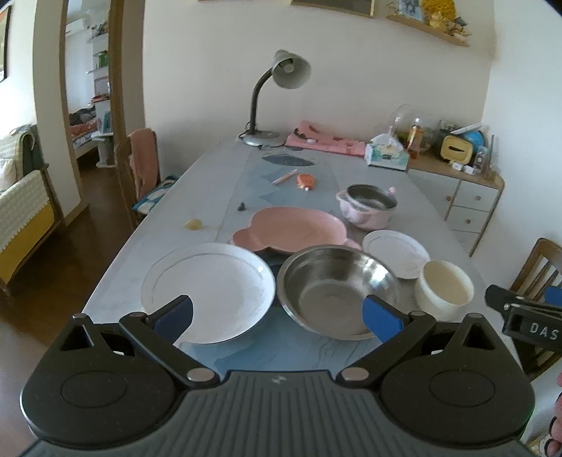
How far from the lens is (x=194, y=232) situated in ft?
1.746

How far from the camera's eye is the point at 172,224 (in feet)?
1.807

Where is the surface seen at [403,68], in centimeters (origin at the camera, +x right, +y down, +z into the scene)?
(61.1, -80.5, 98.2)

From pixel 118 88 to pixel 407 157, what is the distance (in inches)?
107.38

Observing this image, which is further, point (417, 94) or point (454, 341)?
point (417, 94)

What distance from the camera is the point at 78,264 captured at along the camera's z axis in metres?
1.382

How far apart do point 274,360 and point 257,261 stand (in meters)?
0.163

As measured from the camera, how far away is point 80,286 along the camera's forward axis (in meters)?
1.248

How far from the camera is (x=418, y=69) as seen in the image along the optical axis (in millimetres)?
970

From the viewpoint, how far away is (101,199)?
2.051 metres

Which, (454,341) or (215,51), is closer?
(454,341)

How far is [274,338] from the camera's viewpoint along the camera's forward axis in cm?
34.8

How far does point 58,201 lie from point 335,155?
1.925 metres

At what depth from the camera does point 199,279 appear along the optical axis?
42.1 cm

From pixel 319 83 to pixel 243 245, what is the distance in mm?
981

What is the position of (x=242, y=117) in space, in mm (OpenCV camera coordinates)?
(-171, -570, 1196)

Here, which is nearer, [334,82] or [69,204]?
[334,82]

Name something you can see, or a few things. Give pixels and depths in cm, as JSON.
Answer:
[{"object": "large white plate", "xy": [207, 287], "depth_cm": 41.3}, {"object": "desk lamp", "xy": [254, 104], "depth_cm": 98.5}, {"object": "pink pot", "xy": [367, 207], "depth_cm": 53.0}, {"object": "cream bowl", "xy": [444, 287], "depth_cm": 41.4}, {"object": "pink bear-shaped plate", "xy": [292, 230], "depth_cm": 55.5}, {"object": "small white plate", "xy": [395, 251], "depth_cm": 52.3}]
